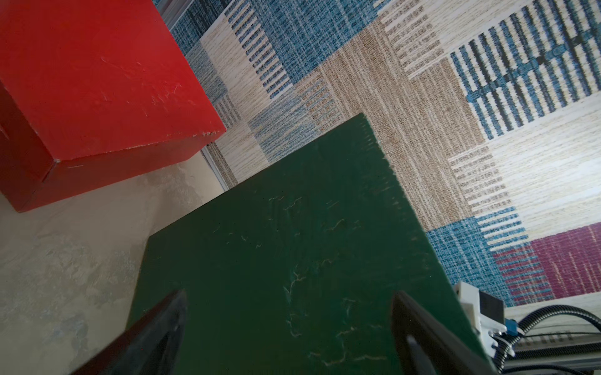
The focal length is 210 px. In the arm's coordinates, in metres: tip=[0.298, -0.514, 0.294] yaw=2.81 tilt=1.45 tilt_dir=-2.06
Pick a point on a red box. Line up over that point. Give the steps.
Red box: at (107, 111)
Going straight down, the gripper lands at: (121, 362)
Gap right in the image ≈ -0.129 m
Gap up in the image ≈ 0.171 m
Image right, in the arm's axes = (cos(yaw), sin(yaw)) = (cos(2.81), sin(2.81)) = (-0.946, 0.326)
Image up, in the arm's axes = (-sin(yaw), cos(yaw)) = (-0.326, -0.946)
Move = gap right × image right + gap up × image up = -0.129 × (-0.946, 0.326) + 0.171 × (-0.326, -0.946) = (0.066, -0.204) m
Target = tip + move = (0.298, -0.514) + (0.066, -0.204) = (0.364, -0.718) m
Distance to move = √(0.066² + (-0.204)²) = 0.214 m
Already lined up (within 0.02 m)? 0.214 ≥ 0.02, so no
